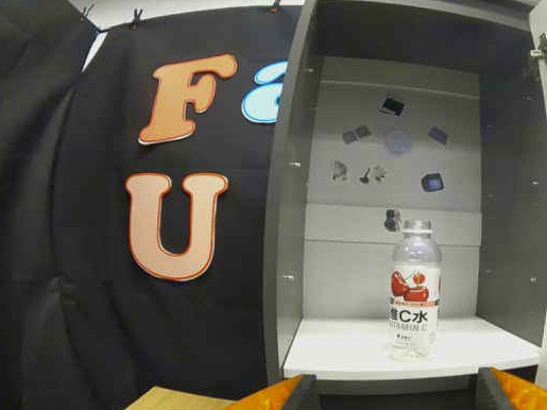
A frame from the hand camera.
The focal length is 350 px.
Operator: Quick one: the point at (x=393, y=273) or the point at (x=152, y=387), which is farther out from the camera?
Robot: The point at (x=152, y=387).
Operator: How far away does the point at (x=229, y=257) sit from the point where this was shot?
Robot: 84.1 centimeters.
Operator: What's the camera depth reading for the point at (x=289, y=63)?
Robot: 38.9 centimeters.
